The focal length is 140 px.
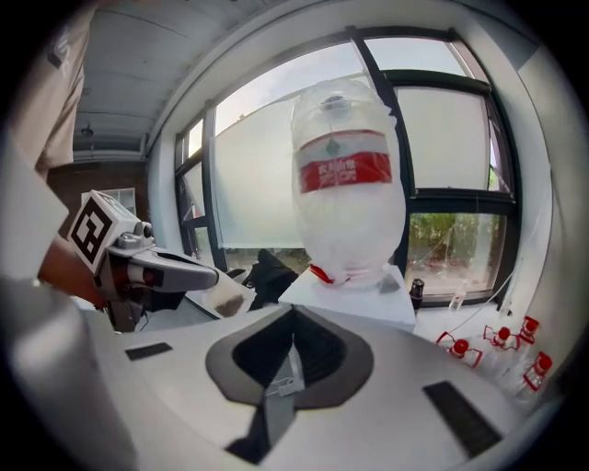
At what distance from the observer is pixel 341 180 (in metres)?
0.220

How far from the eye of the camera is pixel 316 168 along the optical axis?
24.2cm

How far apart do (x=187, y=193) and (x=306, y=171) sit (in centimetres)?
217.5

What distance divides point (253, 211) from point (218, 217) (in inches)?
20.31

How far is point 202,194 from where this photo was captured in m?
1.487

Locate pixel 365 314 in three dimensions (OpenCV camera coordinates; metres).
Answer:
(0.129, 0.145, 0.224)

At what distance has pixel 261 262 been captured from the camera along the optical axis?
3.074 feet

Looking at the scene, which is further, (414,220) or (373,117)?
(414,220)

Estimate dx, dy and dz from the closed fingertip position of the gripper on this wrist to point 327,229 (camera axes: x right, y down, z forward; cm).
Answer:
(6.5, -6.6, 15.6)

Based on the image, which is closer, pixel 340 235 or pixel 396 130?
pixel 340 235

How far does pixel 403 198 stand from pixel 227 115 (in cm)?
178.7

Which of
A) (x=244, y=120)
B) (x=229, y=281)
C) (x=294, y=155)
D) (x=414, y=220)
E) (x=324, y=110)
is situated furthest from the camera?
(x=244, y=120)

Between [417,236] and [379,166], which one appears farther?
[417,236]

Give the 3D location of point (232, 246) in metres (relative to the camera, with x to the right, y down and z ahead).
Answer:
(-0.669, 0.099, 1.361)

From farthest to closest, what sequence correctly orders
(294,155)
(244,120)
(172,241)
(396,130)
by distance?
(172,241) > (244,120) > (396,130) > (294,155)

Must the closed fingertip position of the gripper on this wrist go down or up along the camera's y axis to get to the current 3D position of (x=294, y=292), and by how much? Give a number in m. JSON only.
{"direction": "down", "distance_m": 0.087}

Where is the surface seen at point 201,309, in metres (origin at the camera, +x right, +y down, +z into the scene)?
(-1.156, 0.882, 1.368)

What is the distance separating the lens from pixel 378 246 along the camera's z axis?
0.245m

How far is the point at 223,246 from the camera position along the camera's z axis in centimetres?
141.6

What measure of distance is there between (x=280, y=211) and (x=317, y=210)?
0.829 metres

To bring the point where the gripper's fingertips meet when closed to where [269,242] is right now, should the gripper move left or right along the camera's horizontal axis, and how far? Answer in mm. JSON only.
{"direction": "left", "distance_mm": 230}

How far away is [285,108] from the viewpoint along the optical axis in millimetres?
858

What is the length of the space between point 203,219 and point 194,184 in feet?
1.900

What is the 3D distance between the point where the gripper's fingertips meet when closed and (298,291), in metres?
0.247

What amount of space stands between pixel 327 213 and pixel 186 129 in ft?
8.627

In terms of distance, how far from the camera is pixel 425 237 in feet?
2.309

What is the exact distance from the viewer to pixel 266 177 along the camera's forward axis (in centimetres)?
105.1
